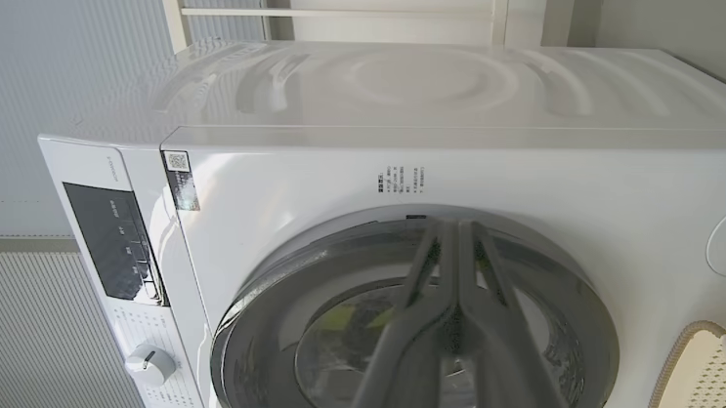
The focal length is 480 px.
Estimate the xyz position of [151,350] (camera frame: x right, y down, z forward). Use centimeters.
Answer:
(-23.5, 16.4, 60.0)

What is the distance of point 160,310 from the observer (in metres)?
0.571

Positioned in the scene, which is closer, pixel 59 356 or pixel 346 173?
pixel 346 173

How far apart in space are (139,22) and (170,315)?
964mm

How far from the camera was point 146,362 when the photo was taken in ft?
1.968

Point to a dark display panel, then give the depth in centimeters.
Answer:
(110, 244), 52.9 centimeters

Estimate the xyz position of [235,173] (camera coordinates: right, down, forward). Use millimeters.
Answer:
(-115, -29, 466)

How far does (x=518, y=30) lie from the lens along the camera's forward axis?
1145 millimetres

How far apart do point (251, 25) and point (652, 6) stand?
899mm

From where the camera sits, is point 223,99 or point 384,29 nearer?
point 223,99

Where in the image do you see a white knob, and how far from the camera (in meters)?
[150,365], 0.600 meters

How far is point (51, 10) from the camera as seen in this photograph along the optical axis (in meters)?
1.261

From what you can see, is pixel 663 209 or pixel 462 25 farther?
pixel 462 25

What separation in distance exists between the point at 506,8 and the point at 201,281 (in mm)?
863

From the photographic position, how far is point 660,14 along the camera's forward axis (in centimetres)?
75.6

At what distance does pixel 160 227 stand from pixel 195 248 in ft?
0.126

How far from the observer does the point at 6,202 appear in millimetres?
1580

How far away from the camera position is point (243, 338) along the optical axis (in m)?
0.533

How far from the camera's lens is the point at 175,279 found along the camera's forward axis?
0.544m
